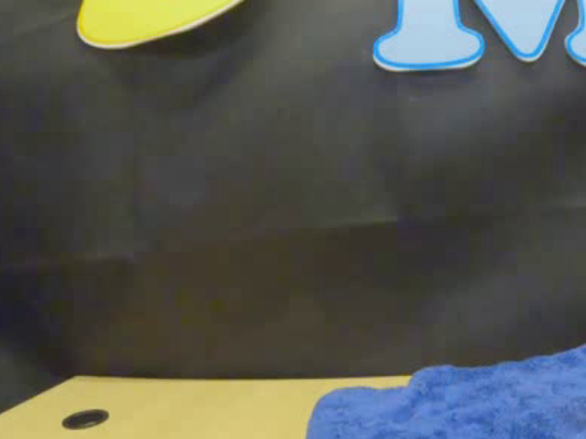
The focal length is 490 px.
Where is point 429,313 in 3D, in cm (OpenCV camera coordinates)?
(14.5, 11.5, 49.7)

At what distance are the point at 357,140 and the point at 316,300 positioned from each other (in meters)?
0.202

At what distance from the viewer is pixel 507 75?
0.465 meters

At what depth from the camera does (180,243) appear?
1.860 ft

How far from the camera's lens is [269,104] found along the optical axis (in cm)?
53.3

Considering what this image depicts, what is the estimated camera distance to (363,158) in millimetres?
507

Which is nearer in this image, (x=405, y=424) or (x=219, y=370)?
(x=405, y=424)

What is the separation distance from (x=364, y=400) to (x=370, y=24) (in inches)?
17.47

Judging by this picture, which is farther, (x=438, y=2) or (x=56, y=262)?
(x=56, y=262)

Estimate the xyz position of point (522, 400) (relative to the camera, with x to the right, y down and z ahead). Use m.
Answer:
(0.176, 0.163, 0.326)

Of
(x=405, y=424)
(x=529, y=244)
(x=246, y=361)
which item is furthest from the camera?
(x=246, y=361)

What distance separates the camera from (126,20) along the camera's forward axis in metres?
0.578

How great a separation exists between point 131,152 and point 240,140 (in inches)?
5.87

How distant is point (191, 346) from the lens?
1.928 ft

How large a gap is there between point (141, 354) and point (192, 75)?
400 millimetres

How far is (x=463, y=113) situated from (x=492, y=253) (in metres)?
0.174

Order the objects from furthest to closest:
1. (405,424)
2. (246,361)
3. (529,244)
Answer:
(246,361)
(529,244)
(405,424)

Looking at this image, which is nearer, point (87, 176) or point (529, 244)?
point (529, 244)

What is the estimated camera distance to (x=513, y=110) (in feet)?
1.523

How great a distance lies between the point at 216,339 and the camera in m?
0.576

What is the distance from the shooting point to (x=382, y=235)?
1.659ft

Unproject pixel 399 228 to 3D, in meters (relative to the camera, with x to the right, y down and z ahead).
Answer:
(0.111, 0.010, 0.500)

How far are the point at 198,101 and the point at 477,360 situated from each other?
1.536 ft
